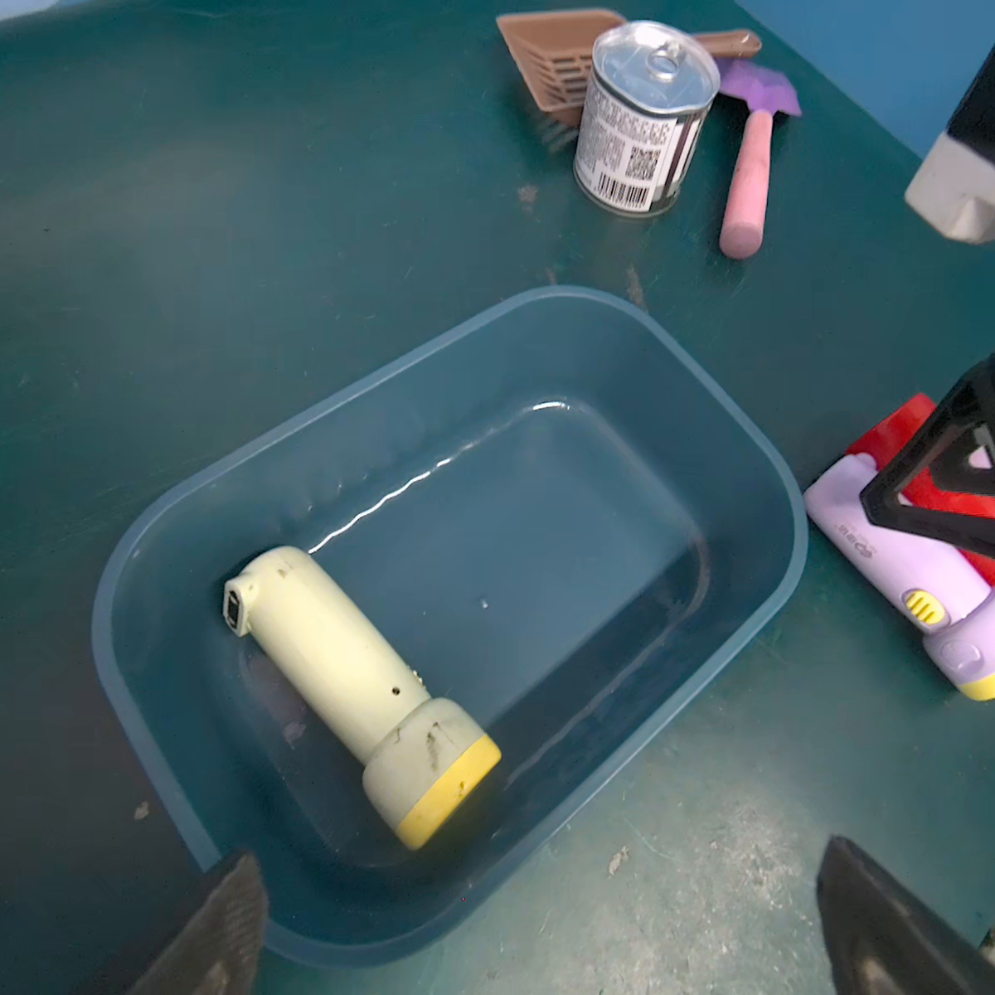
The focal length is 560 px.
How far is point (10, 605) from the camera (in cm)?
22.8
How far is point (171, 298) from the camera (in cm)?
28.8
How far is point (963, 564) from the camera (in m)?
0.26
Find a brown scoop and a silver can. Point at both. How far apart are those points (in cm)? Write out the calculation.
Brown scoop: pixel (548, 39), depth ≈ 37.7 cm
Silver can: pixel (653, 80), depth ≈ 31.3 cm
Gap across the image ≈ 9.5 cm
Depth gap = 37.7 − 31.3 = 6.4 cm
Straight-line distance = √(gap across the image² + depth gap²) = √(9.5² + 6.4²) = 11.5 cm
